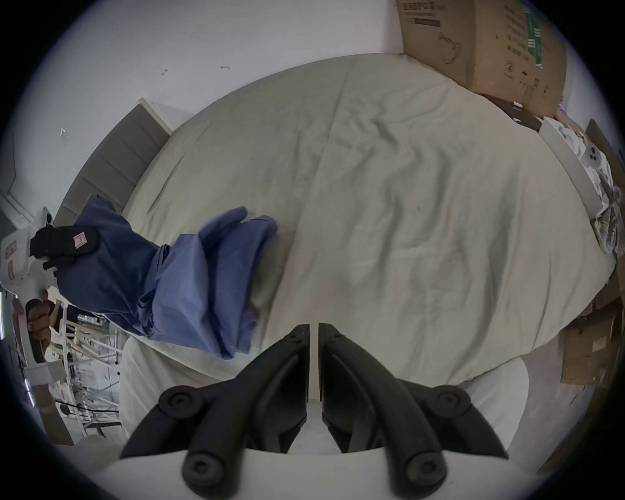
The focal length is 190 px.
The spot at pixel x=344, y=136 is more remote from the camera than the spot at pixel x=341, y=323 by 9.6 cm.
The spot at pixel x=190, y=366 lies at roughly 19.2 cm from the camera.
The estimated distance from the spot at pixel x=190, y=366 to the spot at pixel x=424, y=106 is 60.5 cm.
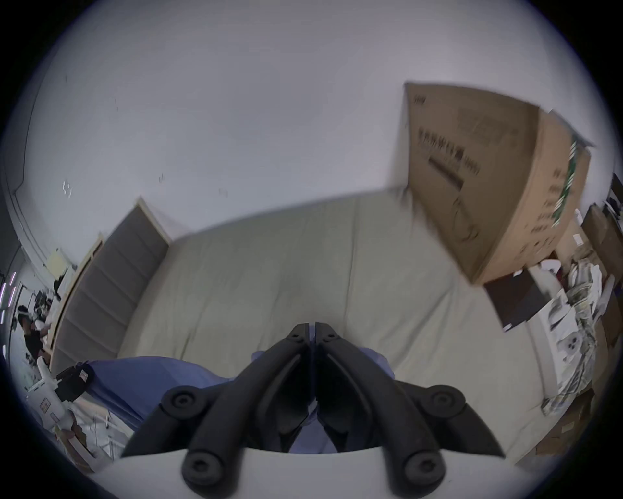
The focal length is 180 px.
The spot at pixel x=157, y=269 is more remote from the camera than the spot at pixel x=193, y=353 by 40.5 cm.
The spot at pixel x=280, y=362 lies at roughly 7.0 cm from the camera.
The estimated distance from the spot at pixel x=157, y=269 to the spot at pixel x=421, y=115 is 153.3 cm.
